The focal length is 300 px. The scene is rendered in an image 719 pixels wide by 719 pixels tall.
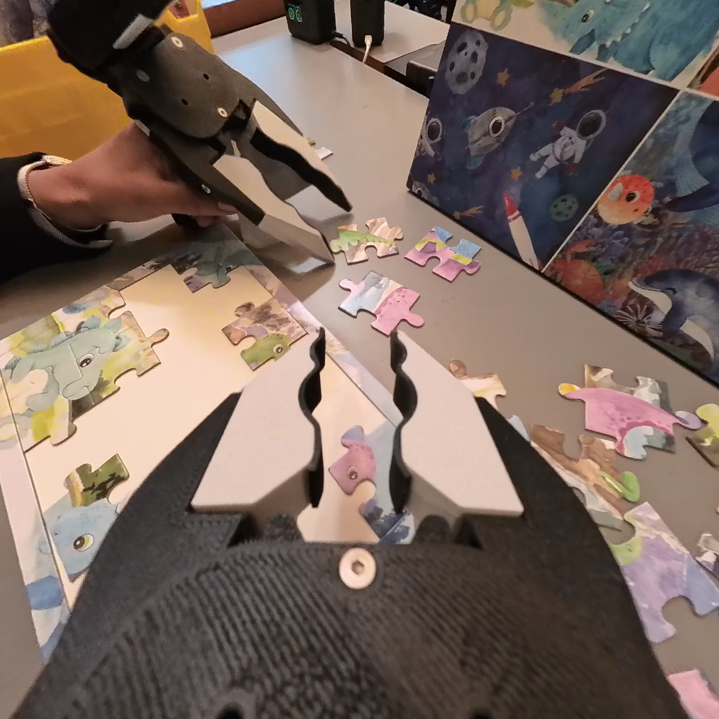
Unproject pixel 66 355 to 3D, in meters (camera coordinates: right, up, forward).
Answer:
(-0.217, 0.003, 0.223)

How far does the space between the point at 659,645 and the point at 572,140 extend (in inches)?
10.68

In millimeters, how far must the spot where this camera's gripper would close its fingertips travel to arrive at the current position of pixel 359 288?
97

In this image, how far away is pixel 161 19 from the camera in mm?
271

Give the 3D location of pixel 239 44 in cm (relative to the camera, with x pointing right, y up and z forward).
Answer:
(-19.1, 50.5, 48.3)

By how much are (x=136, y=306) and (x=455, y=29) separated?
310mm

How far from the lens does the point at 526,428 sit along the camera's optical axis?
7.20 inches

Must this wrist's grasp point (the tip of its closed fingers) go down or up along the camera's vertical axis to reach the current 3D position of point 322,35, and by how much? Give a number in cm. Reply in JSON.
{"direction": "up", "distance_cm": 47.6}

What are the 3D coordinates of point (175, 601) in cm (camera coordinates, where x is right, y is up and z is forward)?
(-2.8, -3.7, 4.6)

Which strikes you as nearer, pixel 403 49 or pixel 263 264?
pixel 263 264

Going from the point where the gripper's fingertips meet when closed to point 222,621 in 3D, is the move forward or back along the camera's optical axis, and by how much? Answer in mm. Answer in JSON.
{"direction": "back", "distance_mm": 109}

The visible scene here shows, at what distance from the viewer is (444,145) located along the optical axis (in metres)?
0.25

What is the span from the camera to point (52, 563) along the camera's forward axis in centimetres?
16.2

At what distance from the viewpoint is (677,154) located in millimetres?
161

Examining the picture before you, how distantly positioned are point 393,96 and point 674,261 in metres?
0.37

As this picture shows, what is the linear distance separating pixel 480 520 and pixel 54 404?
27.4 cm

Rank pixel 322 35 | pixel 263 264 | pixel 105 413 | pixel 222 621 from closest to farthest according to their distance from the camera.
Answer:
pixel 222 621 < pixel 105 413 < pixel 263 264 < pixel 322 35

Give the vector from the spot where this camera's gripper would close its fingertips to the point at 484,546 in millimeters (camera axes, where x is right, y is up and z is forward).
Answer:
(23, -50, -96)

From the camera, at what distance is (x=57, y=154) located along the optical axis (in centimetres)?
30.6

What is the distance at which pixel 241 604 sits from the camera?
4.6 centimetres

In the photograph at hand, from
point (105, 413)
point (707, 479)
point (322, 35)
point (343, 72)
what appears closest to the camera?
point (707, 479)

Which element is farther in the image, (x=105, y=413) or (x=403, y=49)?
(x=403, y=49)

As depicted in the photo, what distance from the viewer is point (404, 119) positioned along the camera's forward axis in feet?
1.16

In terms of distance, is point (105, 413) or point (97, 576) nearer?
point (97, 576)

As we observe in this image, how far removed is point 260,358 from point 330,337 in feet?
0.17

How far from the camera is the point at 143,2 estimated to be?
140mm

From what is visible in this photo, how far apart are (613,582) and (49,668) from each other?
0.09 m
